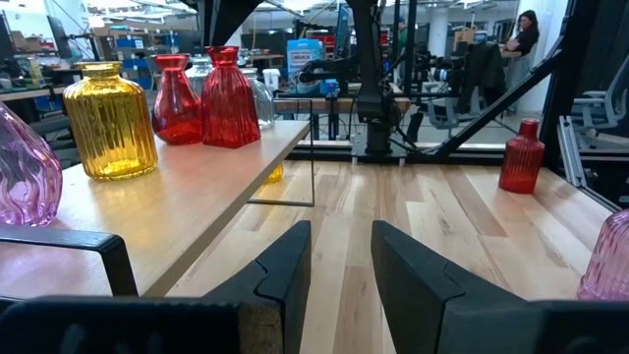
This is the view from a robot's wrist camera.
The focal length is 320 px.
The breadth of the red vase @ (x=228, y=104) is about 6 centimetres.
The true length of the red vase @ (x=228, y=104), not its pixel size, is 11 centimetres.
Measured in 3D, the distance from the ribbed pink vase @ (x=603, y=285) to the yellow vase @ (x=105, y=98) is 47 centimetres.
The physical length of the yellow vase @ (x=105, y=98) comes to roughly 10 centimetres.
